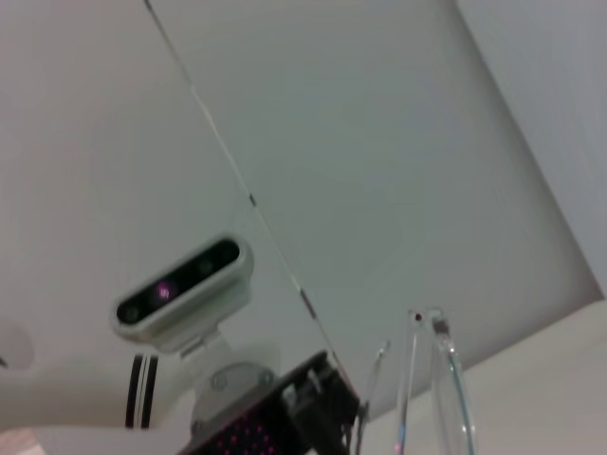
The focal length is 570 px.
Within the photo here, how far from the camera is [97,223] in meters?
0.703

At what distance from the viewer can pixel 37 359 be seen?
2.311 ft

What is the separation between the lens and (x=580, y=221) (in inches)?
32.19

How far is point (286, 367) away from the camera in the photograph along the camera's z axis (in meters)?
0.772

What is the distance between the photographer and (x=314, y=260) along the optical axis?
2.511 feet

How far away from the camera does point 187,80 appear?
701 mm

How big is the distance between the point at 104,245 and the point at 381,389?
0.418 m

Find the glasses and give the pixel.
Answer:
[438, 397]

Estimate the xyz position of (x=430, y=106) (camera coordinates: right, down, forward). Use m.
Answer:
(0.161, -0.164, 0.771)

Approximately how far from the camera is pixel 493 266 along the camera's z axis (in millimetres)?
821

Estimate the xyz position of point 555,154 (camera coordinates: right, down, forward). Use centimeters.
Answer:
(33.0, -10.1, 77.8)

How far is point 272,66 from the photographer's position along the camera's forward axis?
28.31 inches

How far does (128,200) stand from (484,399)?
20.06 inches

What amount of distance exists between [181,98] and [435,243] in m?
0.389

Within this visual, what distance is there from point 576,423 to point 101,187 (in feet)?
1.943
